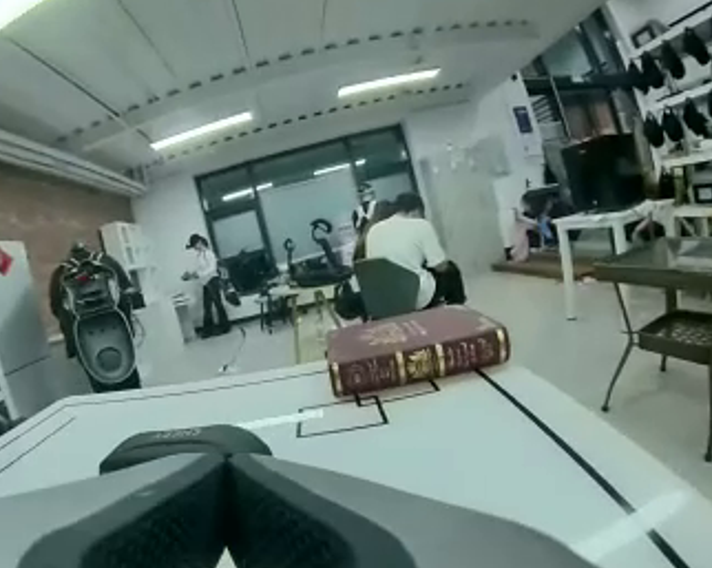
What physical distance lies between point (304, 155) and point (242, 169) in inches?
33.36

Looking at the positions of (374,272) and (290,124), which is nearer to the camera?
(374,272)

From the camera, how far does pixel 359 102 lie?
4.481 m

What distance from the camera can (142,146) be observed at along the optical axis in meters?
3.523

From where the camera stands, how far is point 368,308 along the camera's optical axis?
2.279m

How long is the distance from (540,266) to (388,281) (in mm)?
2951

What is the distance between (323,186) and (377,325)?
4.080 metres

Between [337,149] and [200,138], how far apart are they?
183.8 centimetres

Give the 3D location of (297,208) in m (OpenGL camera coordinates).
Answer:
(-0.736, 0.994, -4.315)

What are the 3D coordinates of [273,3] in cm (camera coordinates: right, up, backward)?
(-48.1, 221.7, -214.3)

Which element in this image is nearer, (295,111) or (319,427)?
(319,427)

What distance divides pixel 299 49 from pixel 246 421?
360.1 centimetres

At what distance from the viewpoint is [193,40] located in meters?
2.196

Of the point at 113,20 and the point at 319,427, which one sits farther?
the point at 113,20

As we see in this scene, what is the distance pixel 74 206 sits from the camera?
2875 millimetres

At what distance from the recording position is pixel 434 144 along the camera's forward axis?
4.866 meters

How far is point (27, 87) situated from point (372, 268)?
10.247ft

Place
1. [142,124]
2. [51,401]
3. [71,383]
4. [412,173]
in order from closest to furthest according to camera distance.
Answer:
[51,401]
[71,383]
[142,124]
[412,173]

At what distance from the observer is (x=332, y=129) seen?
4.418 m

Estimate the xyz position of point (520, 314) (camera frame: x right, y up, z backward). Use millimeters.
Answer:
(1485, -265, -3069)

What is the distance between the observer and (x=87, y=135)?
2648 mm

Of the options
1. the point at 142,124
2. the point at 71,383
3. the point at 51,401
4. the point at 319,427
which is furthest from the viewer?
the point at 142,124

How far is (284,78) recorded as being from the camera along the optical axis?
3095 mm
